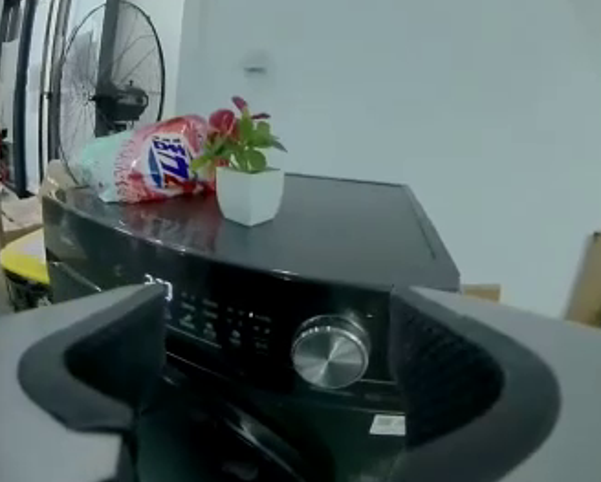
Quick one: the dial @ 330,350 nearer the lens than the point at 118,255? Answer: Yes
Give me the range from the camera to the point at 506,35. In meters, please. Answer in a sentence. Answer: The point at 506,35 lies at roughly 0.648 m from the camera.
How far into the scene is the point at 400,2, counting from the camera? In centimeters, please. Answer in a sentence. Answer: The depth of the point at 400,2 is 68.9 cm.
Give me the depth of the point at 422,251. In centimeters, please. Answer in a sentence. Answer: Looking through the camera, the point at 422,251 is about 29.5 cm away.
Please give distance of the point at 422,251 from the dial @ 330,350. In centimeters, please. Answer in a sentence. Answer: In the real scene, the point at 422,251 and the dial @ 330,350 are separated by 14.1 cm, point to point.
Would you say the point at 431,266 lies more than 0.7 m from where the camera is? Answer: No
